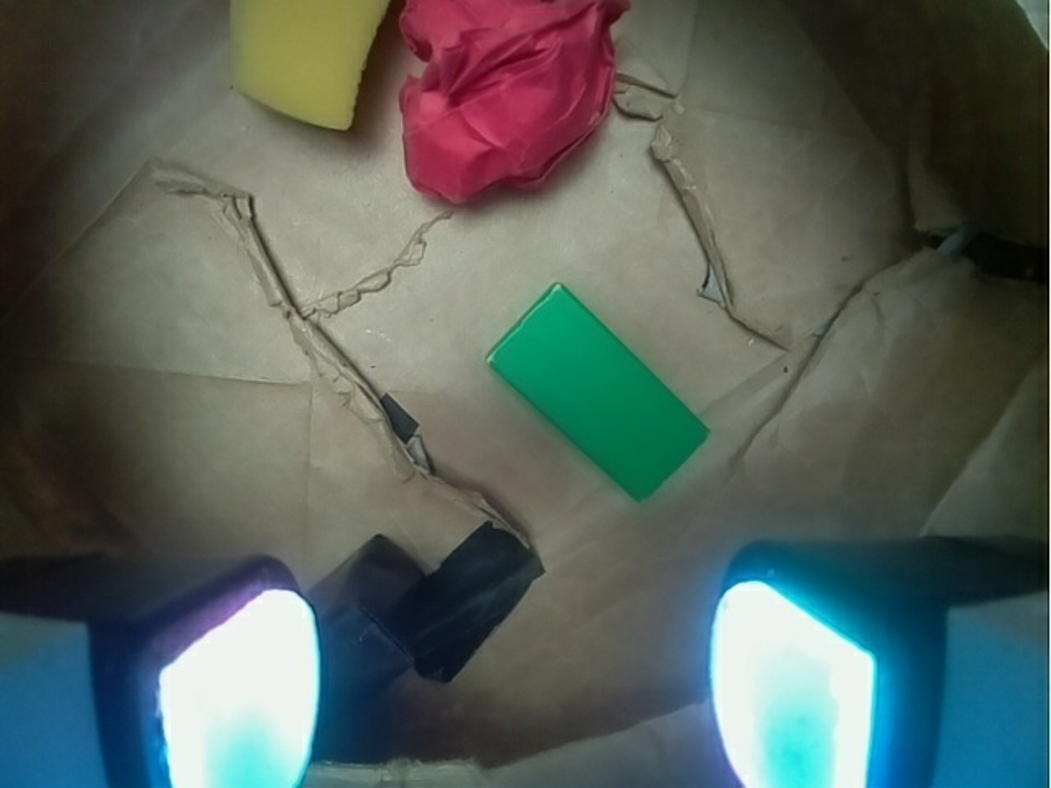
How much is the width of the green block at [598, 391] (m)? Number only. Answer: 0.029
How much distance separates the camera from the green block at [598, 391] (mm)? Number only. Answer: 148
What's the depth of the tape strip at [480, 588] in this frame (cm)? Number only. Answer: 16.7
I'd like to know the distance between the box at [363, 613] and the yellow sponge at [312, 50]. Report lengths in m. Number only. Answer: 0.130
